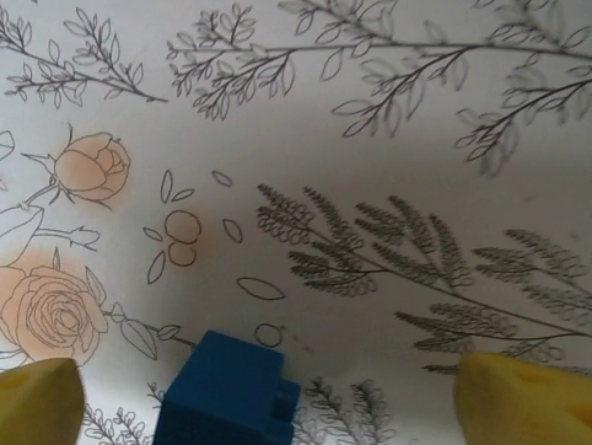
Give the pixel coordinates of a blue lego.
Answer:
(221,418)

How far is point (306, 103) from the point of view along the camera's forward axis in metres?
0.105

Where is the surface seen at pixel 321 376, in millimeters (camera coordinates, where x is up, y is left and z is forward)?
(-36, -6, 114)

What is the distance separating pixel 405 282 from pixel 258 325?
3.5cm

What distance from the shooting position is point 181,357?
0.382ft

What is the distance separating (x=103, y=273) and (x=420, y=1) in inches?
3.74

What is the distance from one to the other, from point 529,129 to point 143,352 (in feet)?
0.333

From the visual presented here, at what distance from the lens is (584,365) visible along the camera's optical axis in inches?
4.28

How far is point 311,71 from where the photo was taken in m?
0.103

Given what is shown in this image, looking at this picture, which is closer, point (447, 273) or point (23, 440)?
point (23, 440)

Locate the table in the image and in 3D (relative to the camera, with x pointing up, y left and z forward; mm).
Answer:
(359,85), at (30, -14, 103)

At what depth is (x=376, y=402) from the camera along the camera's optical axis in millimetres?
114

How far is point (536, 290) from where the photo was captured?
107 mm

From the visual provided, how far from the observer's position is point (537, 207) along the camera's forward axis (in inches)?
4.11

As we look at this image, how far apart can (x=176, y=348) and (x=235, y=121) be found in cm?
5.6

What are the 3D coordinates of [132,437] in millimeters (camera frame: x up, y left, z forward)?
(-54, 41, 121)

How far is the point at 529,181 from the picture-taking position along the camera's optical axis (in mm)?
104
